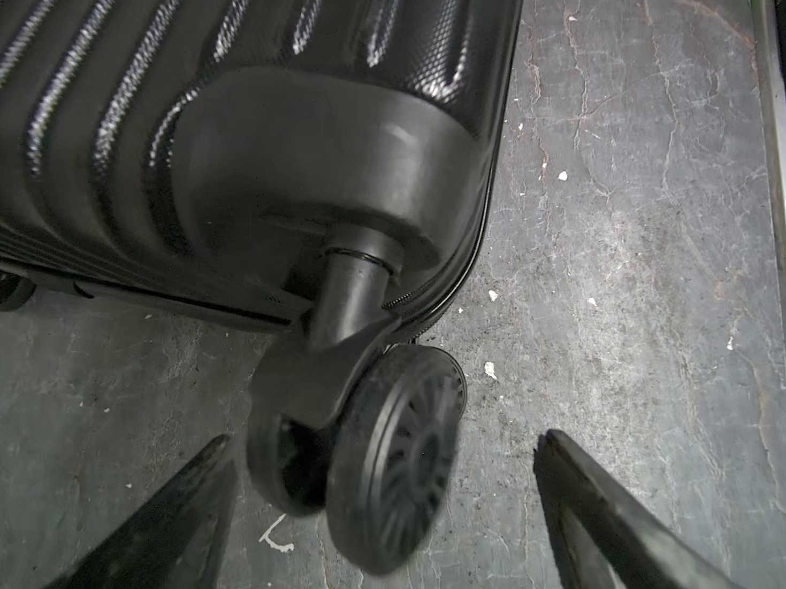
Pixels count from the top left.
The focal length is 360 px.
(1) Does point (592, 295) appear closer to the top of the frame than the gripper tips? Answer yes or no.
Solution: Yes.
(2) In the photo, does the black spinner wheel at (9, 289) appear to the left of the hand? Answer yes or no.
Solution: Yes.
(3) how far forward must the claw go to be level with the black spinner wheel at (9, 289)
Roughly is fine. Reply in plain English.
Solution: Along the gripper's pointing direction, the black spinner wheel at (9, 289) lies ahead of the fingertips by 0.21 m.
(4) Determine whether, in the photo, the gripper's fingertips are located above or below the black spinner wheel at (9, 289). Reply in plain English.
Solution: The gripper's fingertips appear below the black spinner wheel at (9, 289) in the photo.
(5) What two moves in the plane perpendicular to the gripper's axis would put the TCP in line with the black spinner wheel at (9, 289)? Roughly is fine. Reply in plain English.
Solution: In the tool frame, pointing the fingers straight at the black spinner wheel at (9, 289) calls for a shift of 0.34 m to the left and 0.08 m down.
